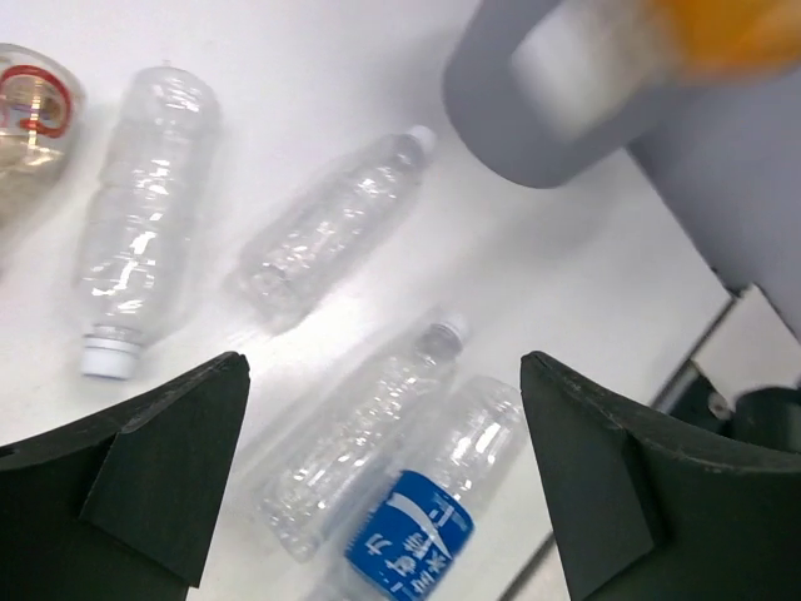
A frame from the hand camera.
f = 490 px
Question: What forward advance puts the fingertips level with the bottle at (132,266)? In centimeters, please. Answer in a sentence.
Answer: Projected onto the approach axis, the distance from the fingertips to the bottle at (132,266) comes to 13.4 cm.

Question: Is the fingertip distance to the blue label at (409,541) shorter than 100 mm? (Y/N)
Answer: N

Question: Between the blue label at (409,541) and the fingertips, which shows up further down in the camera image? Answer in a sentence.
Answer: The blue label at (409,541) is further down in the camera image.

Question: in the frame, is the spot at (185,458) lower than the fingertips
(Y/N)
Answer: Y.

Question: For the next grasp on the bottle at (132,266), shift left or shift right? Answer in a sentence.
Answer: The lateral correction needed for the bottle at (132,266) is to the left.

